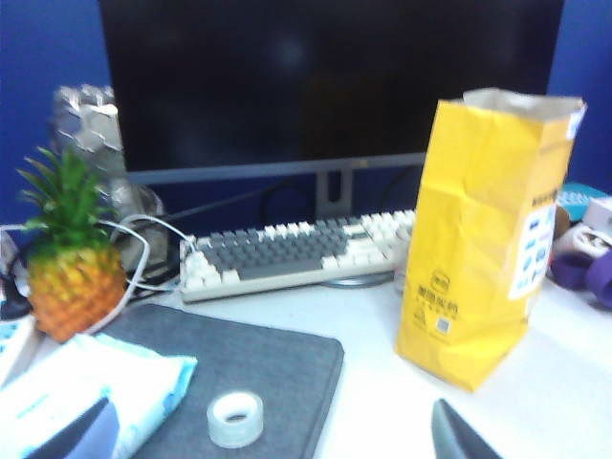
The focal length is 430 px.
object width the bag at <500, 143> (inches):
5.0
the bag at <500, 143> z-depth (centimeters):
34.7
